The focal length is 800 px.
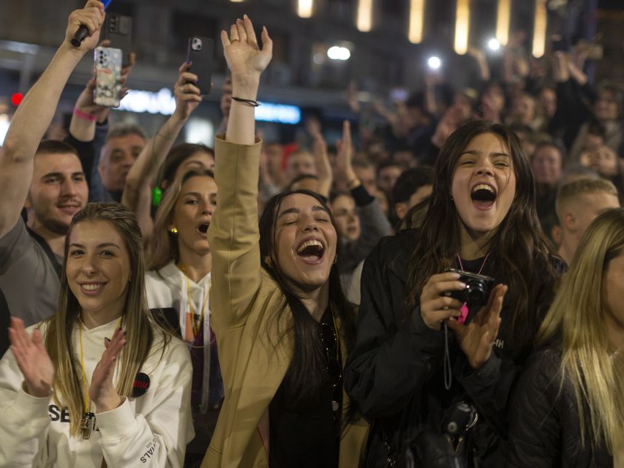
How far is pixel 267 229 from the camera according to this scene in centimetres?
303

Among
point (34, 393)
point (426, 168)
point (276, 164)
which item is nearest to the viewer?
point (34, 393)

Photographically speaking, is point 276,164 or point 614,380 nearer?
point 614,380

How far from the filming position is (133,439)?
2445 millimetres

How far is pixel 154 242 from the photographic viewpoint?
367cm

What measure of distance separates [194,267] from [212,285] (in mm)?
904

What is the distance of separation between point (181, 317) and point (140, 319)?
0.63 metres

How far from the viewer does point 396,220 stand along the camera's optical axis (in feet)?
16.6

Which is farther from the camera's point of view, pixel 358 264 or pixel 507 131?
pixel 358 264

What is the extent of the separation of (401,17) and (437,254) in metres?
29.4

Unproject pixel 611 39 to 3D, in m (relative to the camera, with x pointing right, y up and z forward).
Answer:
(2.94, 1.91, 7.79)

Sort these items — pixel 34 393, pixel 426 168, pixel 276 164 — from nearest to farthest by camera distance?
1. pixel 34 393
2. pixel 426 168
3. pixel 276 164

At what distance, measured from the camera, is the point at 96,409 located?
2409mm

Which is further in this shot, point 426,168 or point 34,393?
point 426,168

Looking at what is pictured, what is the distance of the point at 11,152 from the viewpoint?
2896mm

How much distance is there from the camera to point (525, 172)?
2.73 meters

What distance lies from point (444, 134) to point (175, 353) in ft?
13.9

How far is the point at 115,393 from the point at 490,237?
132 centimetres

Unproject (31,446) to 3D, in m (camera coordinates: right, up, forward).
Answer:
(-0.86, -0.65, 2.45)

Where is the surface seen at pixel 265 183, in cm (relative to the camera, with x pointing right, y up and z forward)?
(-42, 45, 725)

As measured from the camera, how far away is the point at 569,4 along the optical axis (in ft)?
25.8

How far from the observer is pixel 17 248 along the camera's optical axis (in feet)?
10.6

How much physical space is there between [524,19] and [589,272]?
30.4m
